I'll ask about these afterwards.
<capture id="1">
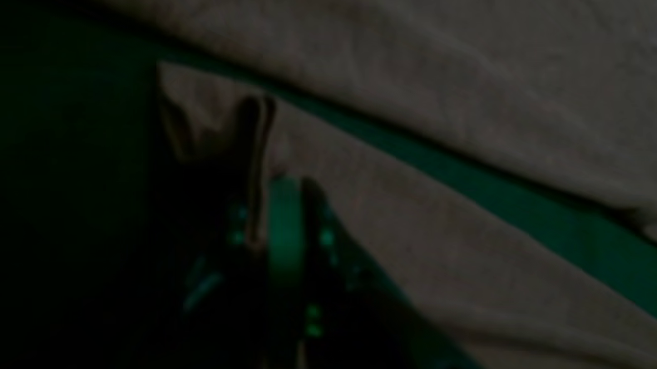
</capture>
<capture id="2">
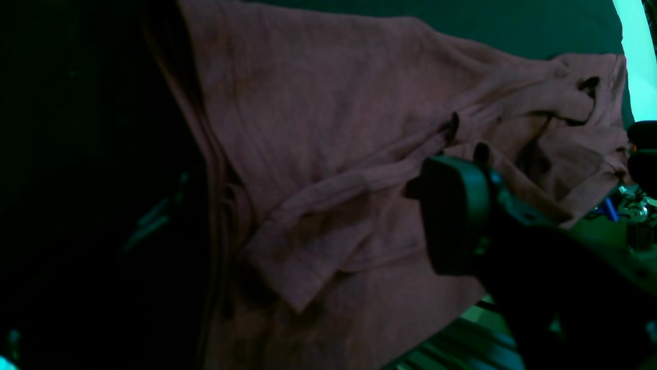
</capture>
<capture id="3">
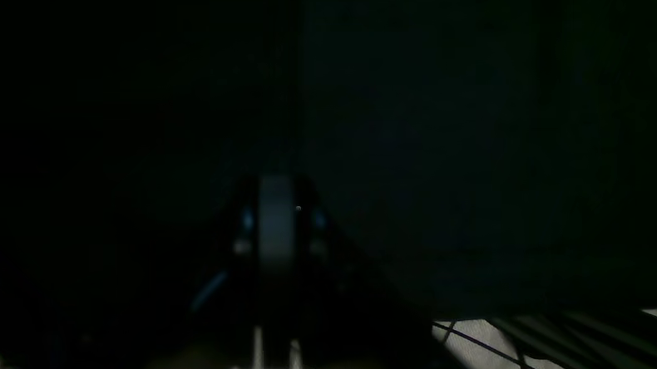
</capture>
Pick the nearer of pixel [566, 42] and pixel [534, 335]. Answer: pixel [566, 42]
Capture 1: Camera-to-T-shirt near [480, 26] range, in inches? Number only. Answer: 7.7
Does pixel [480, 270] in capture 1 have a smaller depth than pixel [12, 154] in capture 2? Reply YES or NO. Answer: NO
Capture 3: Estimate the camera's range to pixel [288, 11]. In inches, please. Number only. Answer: 6.9
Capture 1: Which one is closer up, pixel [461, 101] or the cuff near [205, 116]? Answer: cuff near [205, 116]
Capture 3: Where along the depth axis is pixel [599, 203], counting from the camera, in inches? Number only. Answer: 8.1
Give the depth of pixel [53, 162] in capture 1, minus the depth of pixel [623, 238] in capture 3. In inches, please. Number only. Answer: -4.5
